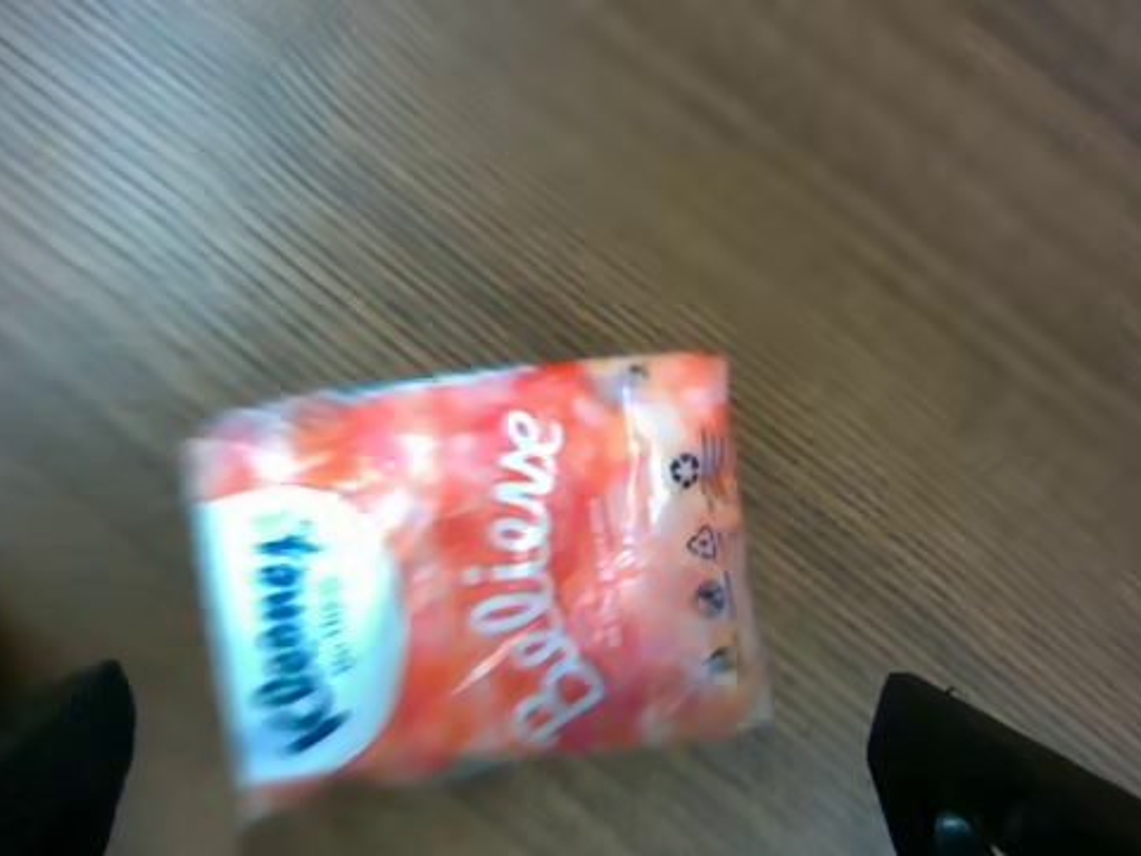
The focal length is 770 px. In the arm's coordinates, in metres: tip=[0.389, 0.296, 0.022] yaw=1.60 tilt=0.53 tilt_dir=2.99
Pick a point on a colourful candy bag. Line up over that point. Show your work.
Colourful candy bag: at (469, 531)
Going straight down, the gripper lands at: (498, 704)
Offset right in the image ≈ -0.004 m
Offset up in the image ≈ 0.021 m
Image right, in the arm's axes = (cos(yaw), sin(yaw)) = (cos(1.60), sin(1.60)) = (-0.029, 1.000)
Image up, in the arm's axes = (-sin(yaw), cos(yaw)) = (-1.000, -0.029)
Move = offset right × image right + offset up × image up = -0.004 × (-0.029, 1.000) + 0.021 × (-1.000, -0.029) = (-0.021, -0.005) m
Goal = tip + move = (0.389, 0.296) + (-0.021, -0.005) = (0.368, 0.291) m
Length of the move = √((-0.021)² + (-0.005)²) = 0.022 m
Already lined up (within 0.02 m)? 0.022 ≥ 0.02, so no
